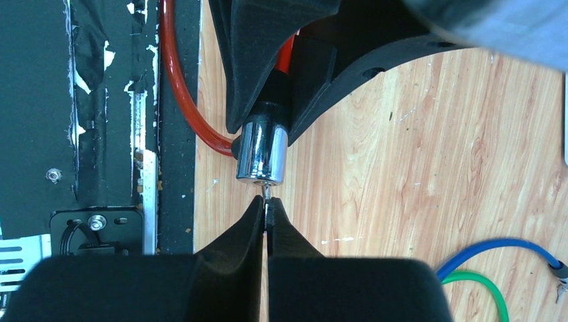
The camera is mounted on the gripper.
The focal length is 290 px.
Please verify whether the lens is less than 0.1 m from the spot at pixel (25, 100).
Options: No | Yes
No
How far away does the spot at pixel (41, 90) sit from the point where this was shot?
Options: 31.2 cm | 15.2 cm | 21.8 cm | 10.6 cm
21.8 cm
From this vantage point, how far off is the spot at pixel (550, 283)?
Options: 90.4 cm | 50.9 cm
50.9 cm
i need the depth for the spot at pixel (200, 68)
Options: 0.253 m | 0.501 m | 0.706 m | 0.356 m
0.253 m
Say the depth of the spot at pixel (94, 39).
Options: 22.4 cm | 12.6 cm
22.4 cm
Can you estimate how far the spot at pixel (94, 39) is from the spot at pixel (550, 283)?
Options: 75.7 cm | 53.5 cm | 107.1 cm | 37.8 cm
75.7 cm
